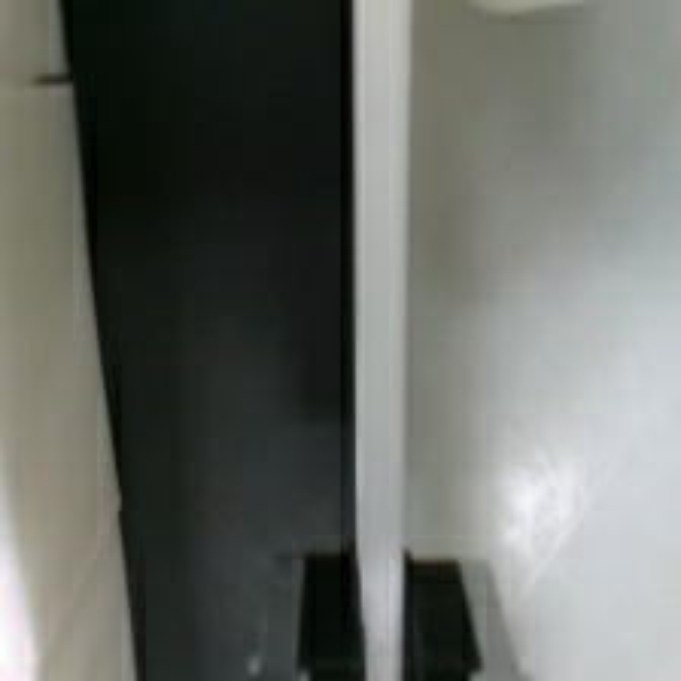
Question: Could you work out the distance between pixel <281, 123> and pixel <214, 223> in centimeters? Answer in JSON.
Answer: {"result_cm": 1.9}

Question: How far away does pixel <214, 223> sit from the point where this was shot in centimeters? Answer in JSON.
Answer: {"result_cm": 10.5}

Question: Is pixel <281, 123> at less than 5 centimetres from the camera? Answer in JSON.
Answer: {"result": false}

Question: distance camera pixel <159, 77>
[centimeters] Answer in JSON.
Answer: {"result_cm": 10.0}

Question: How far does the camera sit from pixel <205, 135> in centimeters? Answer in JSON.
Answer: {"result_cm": 10.2}

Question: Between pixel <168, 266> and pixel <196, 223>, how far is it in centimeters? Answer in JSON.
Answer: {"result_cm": 0.9}

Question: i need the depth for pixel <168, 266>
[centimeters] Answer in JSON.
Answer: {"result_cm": 10.7}

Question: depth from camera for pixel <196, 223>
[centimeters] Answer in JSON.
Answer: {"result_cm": 10.5}

